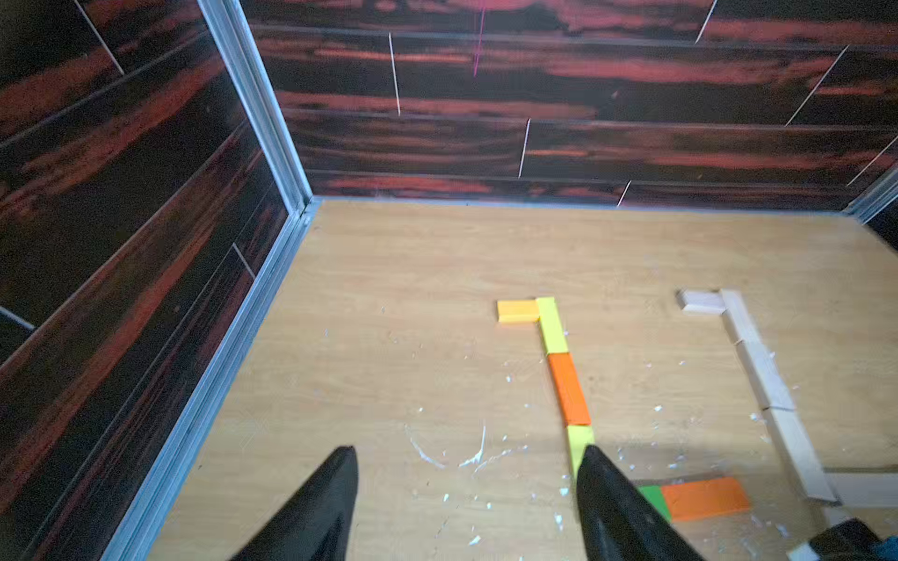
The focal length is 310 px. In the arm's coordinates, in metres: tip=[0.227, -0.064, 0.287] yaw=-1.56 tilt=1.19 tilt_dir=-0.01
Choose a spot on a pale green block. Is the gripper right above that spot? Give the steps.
Pale green block: at (550, 320)
Spot straight below the gripper: (447, 542)
Gap right in the picture ≈ 0.143 m
Gap up in the picture ≈ 0.237 m
Picture right, in the arm's axes = (cos(yaw), sin(yaw)) = (cos(-1.56), sin(-1.56)) = (0.011, -1.000)
Picture up, in the arm's axes = (-sin(yaw), cos(yaw)) = (1.000, 0.011)
Move = gap right * picture right + gap up * picture up = 0.143 * (0.011, -1.000) + 0.237 * (1.000, 0.011) = (0.239, -0.140) m
Target = tip + move = (0.227, -0.064) + (0.239, -0.140) = (0.466, -0.204) m
Distance to move = sqrt(0.239^2 + (-0.140)^2) = 0.277 m
Lined up (within 0.02 m)? 0.277 >= 0.02, so no
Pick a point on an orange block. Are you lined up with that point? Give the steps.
Orange block: at (575, 410)
Spot straight below the gripper: (447, 542)
Gap right in the picture ≈ 0.150 m
Gap up in the picture ≈ 0.116 m
Picture right, in the arm's axes = (cos(yaw), sin(yaw)) = (cos(-1.56), sin(-1.56)) = (0.011, -1.000)
Picture up, in the arm's axes = (-sin(yaw), cos(yaw)) = (1.000, 0.011)
Move = gap right * picture right + gap up * picture up = 0.150 * (0.011, -1.000) + 0.116 * (1.000, 0.011) = (0.118, -0.149) m
Target = tip + move = (0.227, -0.064) + (0.118, -0.149) = (0.345, -0.213) m
Distance to move = sqrt(0.118^2 + (-0.149)^2) = 0.190 m
Lined up (within 0.02 m)? 0.190 >= 0.02, so no
